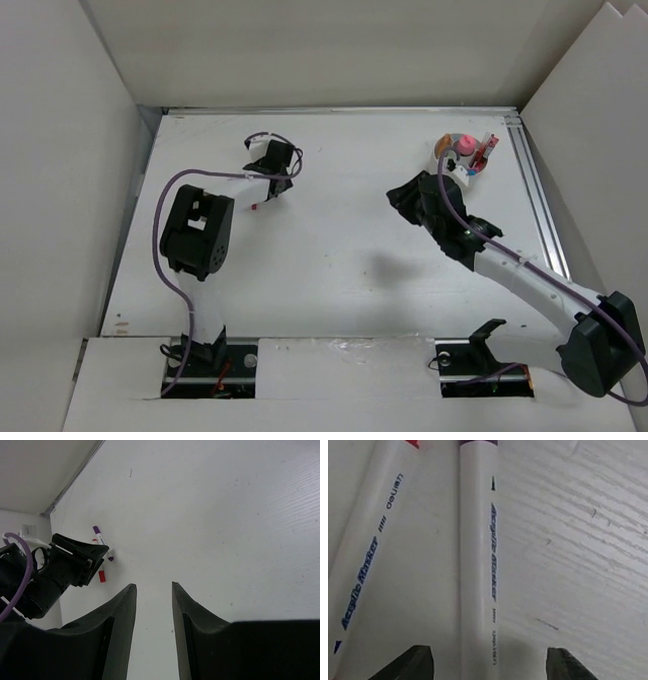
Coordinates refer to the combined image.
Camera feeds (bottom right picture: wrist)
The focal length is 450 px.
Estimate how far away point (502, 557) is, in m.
0.16
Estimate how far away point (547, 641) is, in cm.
16.6
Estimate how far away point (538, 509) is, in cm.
16.0
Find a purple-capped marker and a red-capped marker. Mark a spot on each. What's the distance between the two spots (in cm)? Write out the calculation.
Purple-capped marker: pixel (478, 543), depth ≈ 15.5 cm
Red-capped marker: pixel (358, 584), depth ≈ 15.2 cm
Gap across the image ≈ 4.3 cm
Depth gap = 15.5 - 15.2 = 0.3 cm
Straight-line distance = sqrt(gap across the image^2 + depth gap^2) = sqrt(4.3^2 + 0.3^2) = 4.3 cm
